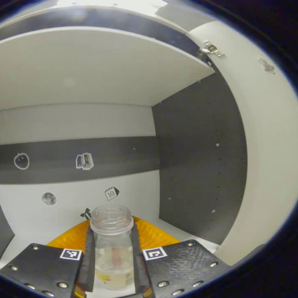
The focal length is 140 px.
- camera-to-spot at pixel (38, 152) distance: 0.23 m.
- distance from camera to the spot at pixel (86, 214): 0.28 m.
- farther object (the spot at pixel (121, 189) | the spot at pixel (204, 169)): The spot at pixel (121, 189).
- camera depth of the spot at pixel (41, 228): 0.20 m.
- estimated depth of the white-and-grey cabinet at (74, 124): 0.29 m.
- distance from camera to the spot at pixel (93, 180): 0.30 m.
